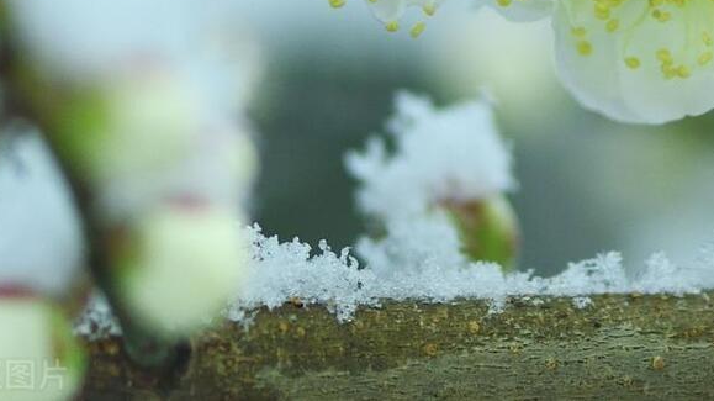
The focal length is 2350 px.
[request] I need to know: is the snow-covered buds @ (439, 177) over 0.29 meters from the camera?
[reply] No
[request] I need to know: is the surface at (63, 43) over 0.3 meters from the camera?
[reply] No
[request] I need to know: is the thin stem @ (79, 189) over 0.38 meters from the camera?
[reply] No
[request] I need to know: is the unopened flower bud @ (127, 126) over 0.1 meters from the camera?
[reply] Yes
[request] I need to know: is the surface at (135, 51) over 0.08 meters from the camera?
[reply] Yes
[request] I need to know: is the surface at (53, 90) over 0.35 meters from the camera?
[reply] No
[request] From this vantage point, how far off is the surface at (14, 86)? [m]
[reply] Seen from the camera, the surface at (14, 86) lies at a depth of 0.159 meters.
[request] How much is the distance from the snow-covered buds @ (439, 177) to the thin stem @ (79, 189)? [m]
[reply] The segment joining the snow-covered buds @ (439, 177) and the thin stem @ (79, 189) has a length of 0.050 meters.
